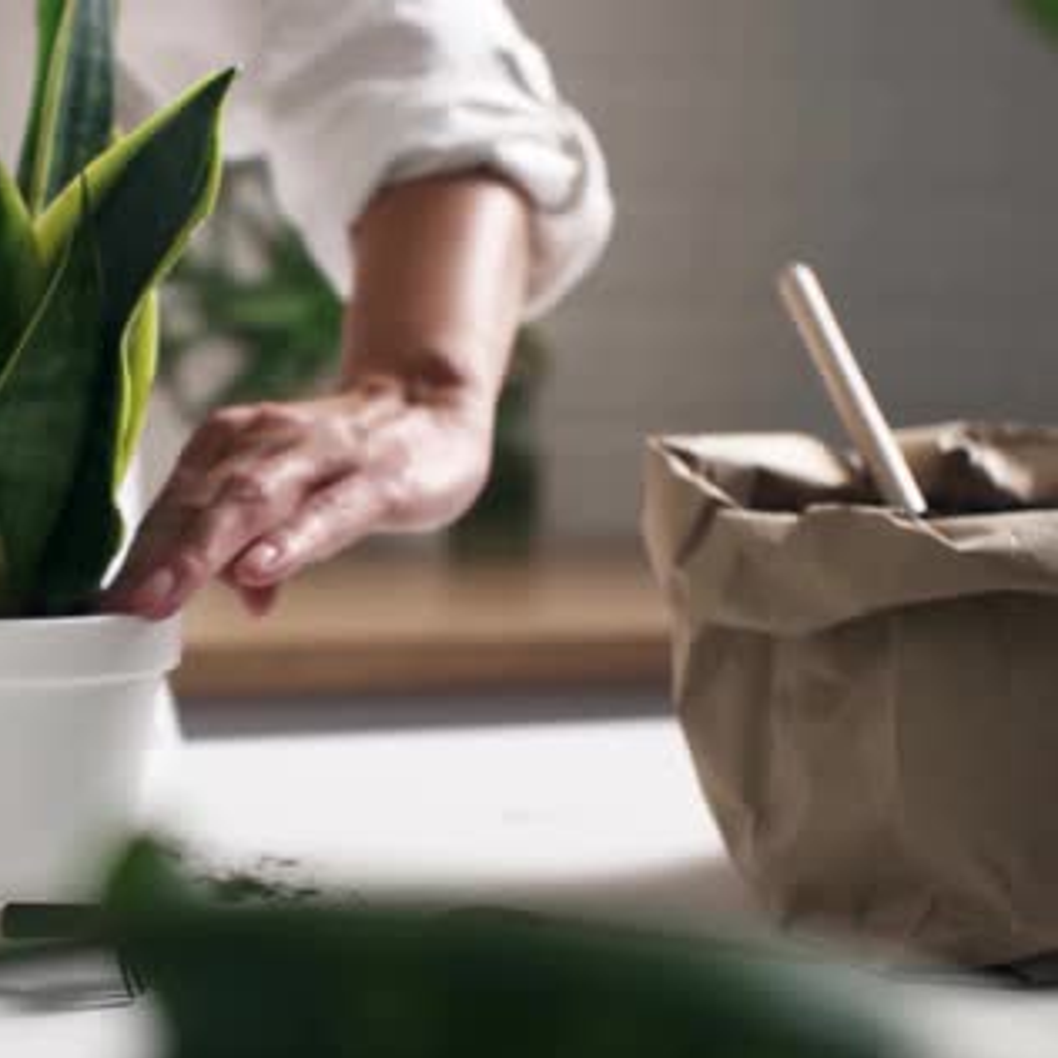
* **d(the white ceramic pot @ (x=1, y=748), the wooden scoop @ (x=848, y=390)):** 12 inches.
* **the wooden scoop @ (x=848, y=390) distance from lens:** 43 inches.
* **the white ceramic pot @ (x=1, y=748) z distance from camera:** 43 inches.
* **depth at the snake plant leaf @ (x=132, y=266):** 43 inches.
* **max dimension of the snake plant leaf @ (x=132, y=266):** 7 inches.
